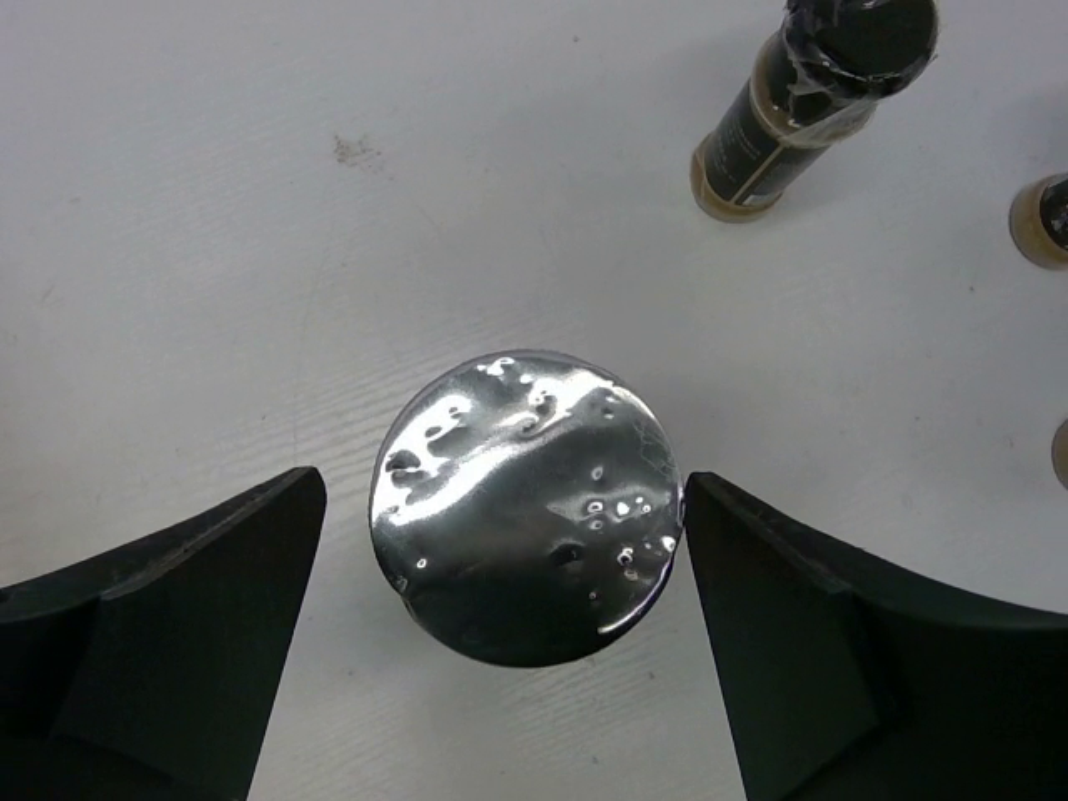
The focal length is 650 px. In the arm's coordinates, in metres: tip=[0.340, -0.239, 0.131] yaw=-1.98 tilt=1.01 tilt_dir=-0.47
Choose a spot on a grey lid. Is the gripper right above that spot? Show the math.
Grey lid: at (526, 504)
Where the gripper would land: (503, 485)
Gap right in the image ≈ 0.002 m
Gap up in the image ≈ -0.004 m
Image right, in the arm's axes = (cos(yaw), sin(yaw)) = (cos(-1.98), sin(-1.98)) = (-0.398, -0.917)
Image up, in the arm's axes = (-sin(yaw), cos(yaw)) = (0.917, -0.398)
Move = gap right × image right + gap up × image up = 0.002 × (-0.398, -0.917) + (-0.004) × (0.917, -0.398) = (-0.004, 0.000) m
New position = tip + move = (0.340, -0.239) + (-0.004, 0.000) = (0.336, -0.239) m
Distance to move = √((-0.004)² + 0.000²) = 0.004 m
Lined up (within 0.02 m)? 0.004 < 0.02, so yes
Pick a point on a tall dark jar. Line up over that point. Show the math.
Tall dark jar: at (798, 104)
Where the gripper would land: (503, 485)
Gap right in the image ≈ 0.086 m
Gap up in the image ≈ 0.113 m
Image right, in the arm's axes = (cos(yaw), sin(yaw)) = (cos(-1.98), sin(-1.98)) = (-0.398, -0.917)
Image up, in the arm's axes = (-sin(yaw), cos(yaw)) = (0.917, -0.398)
Move = gap right × image right + gap up × image up = 0.086 × (-0.398, -0.917) + 0.113 × (0.917, -0.398) = (0.069, -0.124) m
New position = tip + move = (0.340, -0.239) + (0.069, -0.124) = (0.409, -0.363) m
Distance to move = √(0.069² + (-0.124)²) = 0.142 m
Lined up before the move (within 0.02 m)? 0.142 ≥ 0.02, so no
